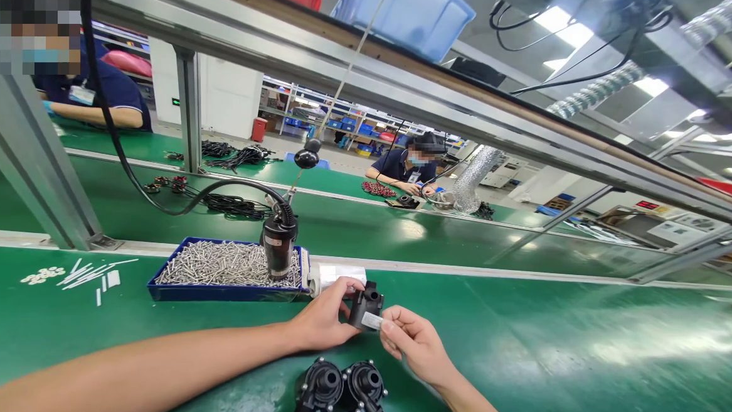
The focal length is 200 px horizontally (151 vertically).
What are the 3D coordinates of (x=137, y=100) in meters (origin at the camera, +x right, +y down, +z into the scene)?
(-1.010, -0.619, 0.696)

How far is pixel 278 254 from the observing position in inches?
9.50

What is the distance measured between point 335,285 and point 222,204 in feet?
1.540

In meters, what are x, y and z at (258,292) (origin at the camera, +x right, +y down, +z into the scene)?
(-0.182, 0.194, 0.312)

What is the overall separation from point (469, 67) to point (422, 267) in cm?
64.6

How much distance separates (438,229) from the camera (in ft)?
3.291

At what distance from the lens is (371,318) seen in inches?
11.79

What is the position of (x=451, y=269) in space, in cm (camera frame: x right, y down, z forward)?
(25.8, 26.2, 67.6)

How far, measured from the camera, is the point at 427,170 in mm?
1601

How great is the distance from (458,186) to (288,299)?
0.858 metres

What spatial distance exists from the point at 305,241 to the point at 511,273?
760mm

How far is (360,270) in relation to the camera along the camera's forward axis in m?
0.418

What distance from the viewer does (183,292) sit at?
10.81 inches

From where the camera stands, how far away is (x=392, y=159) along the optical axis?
4.648 ft

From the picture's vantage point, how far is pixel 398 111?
634mm

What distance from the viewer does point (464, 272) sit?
694 millimetres

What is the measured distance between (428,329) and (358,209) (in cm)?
57.6
